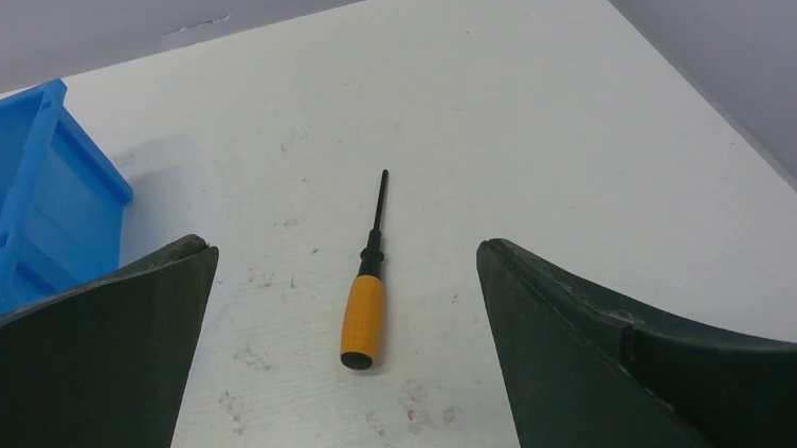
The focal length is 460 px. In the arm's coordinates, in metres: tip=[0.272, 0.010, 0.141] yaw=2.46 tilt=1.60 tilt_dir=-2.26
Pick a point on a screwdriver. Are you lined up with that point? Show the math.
Screwdriver: at (364, 312)
Spot straight below the gripper: (406, 393)
Gap right in the picture ≈ -0.018 m
Gap up in the picture ≈ 0.041 m
Picture right, in the arm's axes = (cos(yaw), sin(yaw)) = (cos(2.46), sin(2.46)) = (-0.777, 0.630)
Picture up, in the arm's axes = (-sin(yaw), cos(yaw)) = (-0.630, -0.777)
Move = gap right · picture right + gap up · picture up = -0.018 · (-0.777, 0.630) + 0.041 · (-0.630, -0.777) = (-0.012, -0.043) m
Target = tip + move = (0.272, 0.010) + (-0.012, -0.043) = (0.260, -0.033) m
Length of the move = √((-0.012)² + (-0.043)²) = 0.045 m
Lined up (within 0.02 m)? 0.045 ≥ 0.02, so no
